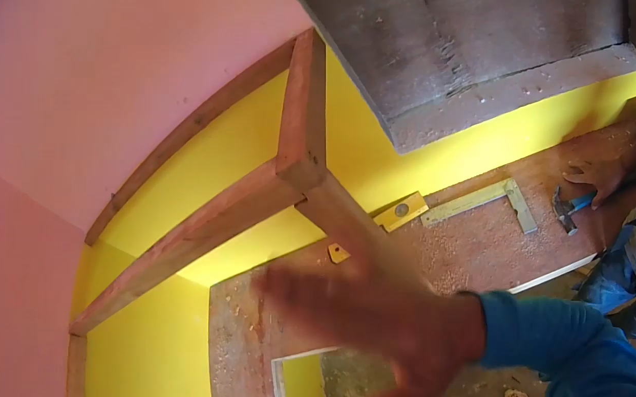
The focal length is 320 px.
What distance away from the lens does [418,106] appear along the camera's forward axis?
2.344 feet

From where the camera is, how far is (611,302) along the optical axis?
48.1 cm

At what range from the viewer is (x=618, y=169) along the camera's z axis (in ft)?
1.388

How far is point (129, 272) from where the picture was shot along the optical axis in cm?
37.6

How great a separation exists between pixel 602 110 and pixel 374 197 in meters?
0.642

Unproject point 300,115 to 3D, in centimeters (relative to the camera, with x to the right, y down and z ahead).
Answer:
(-1.8, -7.6, 28.4)

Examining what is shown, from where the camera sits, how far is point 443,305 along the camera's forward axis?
195mm

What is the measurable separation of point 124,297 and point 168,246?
18.6 cm

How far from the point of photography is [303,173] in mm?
254

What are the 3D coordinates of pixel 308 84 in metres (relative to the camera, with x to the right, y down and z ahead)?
(-0.014, -0.120, 0.319)

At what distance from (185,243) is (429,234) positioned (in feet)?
1.892

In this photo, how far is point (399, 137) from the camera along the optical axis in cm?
68.7

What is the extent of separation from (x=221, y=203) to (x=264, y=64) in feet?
0.940

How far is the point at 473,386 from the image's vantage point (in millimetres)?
998

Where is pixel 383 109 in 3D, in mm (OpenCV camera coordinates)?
(148, -214, 720)

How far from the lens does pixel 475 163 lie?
0.690m
